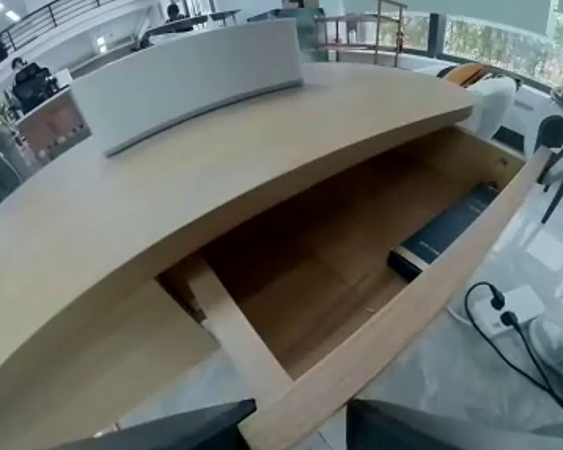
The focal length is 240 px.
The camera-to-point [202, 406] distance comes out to 0.413 metres.
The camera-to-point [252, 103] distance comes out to 0.270 metres.
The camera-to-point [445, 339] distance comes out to 0.430 metres.
